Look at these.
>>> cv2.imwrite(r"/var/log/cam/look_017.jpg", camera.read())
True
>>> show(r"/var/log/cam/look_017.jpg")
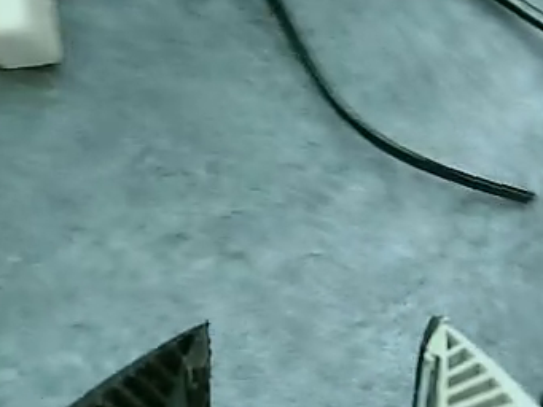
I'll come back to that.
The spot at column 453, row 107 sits 241 mm from the camera.
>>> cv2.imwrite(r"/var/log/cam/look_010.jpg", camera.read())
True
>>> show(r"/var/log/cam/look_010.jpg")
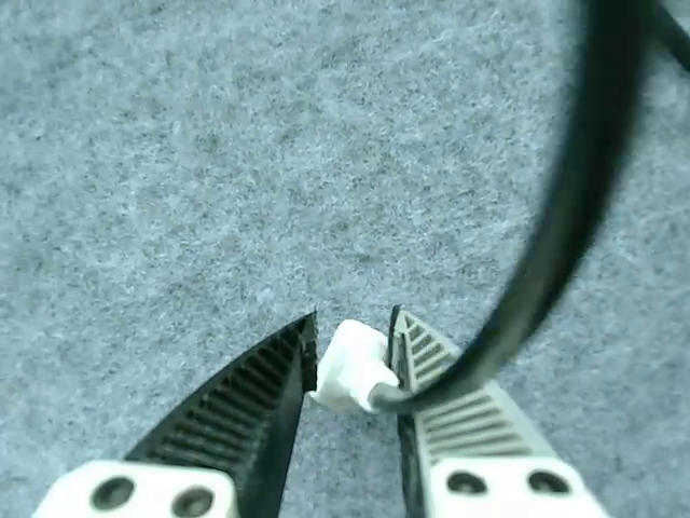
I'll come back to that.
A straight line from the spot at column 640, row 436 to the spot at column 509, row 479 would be 89 mm long.
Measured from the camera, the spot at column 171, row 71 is 151 mm away.
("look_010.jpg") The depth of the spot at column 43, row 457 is 164 mm.
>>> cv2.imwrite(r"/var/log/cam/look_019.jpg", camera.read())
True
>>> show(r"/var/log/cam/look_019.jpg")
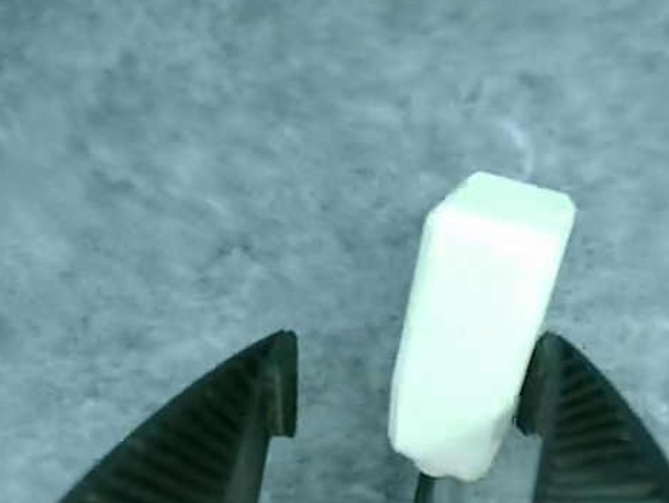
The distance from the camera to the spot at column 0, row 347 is 144 mm.
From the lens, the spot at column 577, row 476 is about 89 mm away.
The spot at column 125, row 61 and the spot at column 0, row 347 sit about 70 mm from each other.
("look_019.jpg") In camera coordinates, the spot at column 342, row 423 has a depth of 142 mm.
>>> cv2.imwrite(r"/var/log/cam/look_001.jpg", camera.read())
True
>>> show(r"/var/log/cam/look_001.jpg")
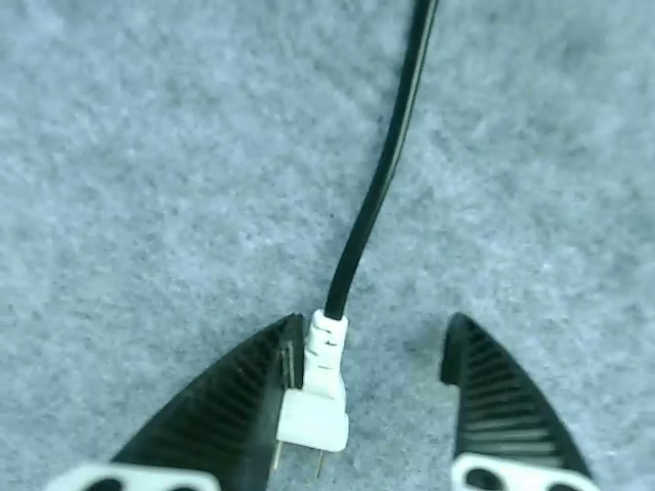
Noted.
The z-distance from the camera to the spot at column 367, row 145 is 116 mm.
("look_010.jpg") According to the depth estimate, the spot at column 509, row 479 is 73 mm from the camera.
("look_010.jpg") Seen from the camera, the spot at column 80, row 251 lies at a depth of 158 mm.
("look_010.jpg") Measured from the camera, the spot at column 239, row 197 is 150 mm away.
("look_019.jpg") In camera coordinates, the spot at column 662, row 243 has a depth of 121 mm.
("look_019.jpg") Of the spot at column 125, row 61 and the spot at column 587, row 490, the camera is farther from the spot at column 125, row 61.
